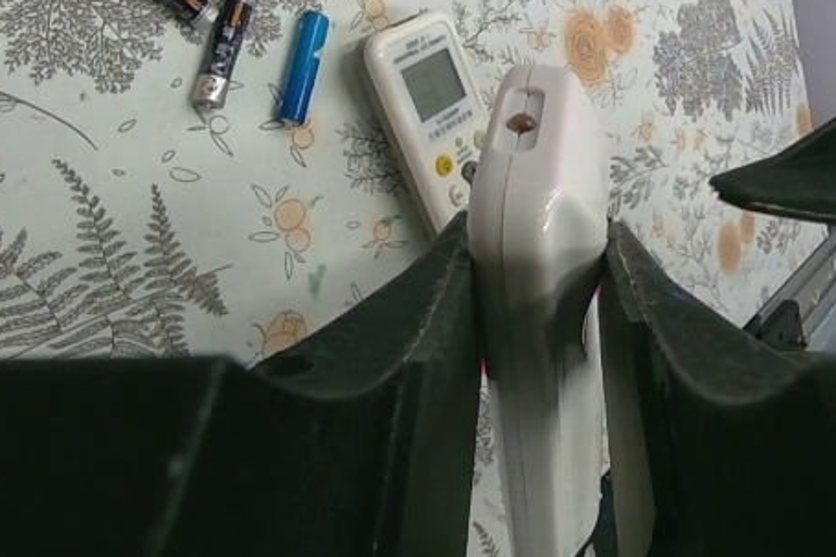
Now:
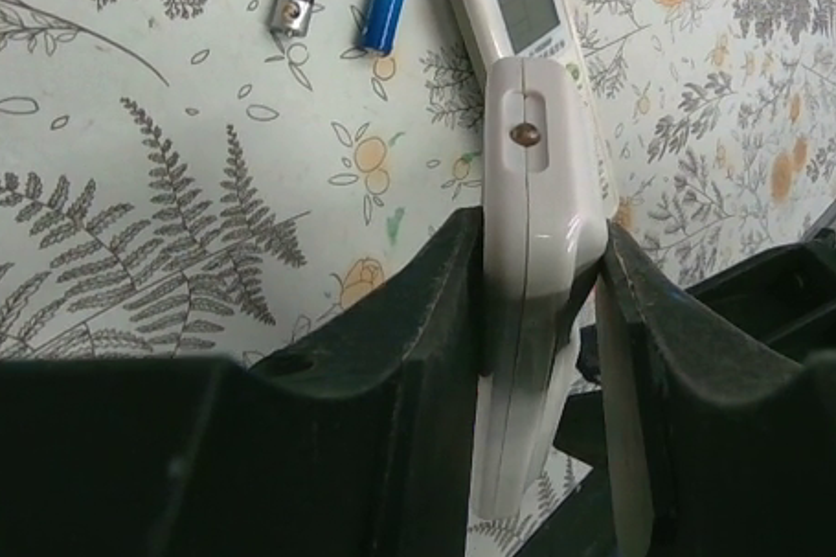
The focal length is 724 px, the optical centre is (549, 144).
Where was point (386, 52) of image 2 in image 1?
[302, 122]
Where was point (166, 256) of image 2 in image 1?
[91, 301]
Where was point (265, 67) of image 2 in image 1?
[188, 135]
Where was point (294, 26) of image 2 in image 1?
[212, 98]
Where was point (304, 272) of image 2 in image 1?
[226, 322]
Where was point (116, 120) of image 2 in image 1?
[48, 178]
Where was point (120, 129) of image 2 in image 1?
[51, 186]
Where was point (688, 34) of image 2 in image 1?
[610, 111]
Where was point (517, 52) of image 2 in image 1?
[424, 120]
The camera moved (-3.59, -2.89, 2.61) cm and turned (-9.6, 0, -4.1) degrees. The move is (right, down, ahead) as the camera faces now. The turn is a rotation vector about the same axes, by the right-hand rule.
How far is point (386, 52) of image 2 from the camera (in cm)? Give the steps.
In image 1: (302, 122)
Lens distortion: small
Without the rotation = (302, 122) rotated by (9.6, 0, 4.1) degrees = (303, -19)
Disparity in x = 303 - 386 = -83 px
Pixels from centre = 303 - 549 = -246 px
Depth = (focal length · move right - pixels from centre · move ahead) / disparity = (724 · (-3.59) - (-246) · 2.61) / (-83) = (-2599.16 - (-642.06)) / (-83) = -1957.1 / (-83) = 23.6 cm
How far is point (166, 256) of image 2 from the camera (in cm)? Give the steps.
In image 1: (91, 301)
Lens distortion: small
Without the rotation = (91, 301) rotated by (9.6, 0, 4.1) degrees = (94, 145)
Disparity in y = 145 - 256 = -111 px
Pixels from centre = 145 - 144 = 1 px
Depth = (focal length · move down - pixels from centre · move ahead) / disparity = (724 · (-2.89) - 1 · 2.61) / (-111) = (-2092.36 - 2.61) / (-111) = -2094.97 / (-111) = 18.9 cm
